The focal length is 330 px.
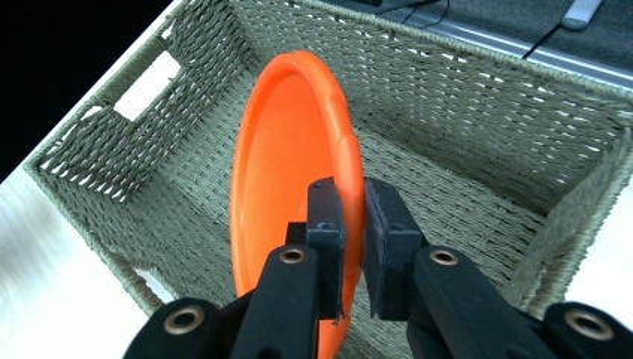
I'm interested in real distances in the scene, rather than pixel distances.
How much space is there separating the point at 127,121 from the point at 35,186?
248mm

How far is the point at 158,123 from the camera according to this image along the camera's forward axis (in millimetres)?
366

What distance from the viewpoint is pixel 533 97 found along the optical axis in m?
0.211

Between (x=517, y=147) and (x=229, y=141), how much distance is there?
29.3 centimetres

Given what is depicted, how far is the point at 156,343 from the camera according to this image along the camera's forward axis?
5.0 cm

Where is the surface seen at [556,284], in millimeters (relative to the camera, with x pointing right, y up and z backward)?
(115, -51, -155)

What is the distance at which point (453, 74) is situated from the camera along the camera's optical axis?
0.238 m

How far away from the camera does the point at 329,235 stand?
2.92 inches

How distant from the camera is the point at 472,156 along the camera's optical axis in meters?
0.299

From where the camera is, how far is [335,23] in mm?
273

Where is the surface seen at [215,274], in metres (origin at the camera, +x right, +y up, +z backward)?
(-0.100, -0.094, -0.322)

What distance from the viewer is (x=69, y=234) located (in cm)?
40.5

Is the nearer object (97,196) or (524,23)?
(97,196)

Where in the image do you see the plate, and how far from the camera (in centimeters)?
[288,186], 20.4 centimeters

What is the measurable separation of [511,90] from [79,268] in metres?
0.470

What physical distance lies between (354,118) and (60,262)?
15.40 inches

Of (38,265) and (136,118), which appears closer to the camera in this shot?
(136,118)
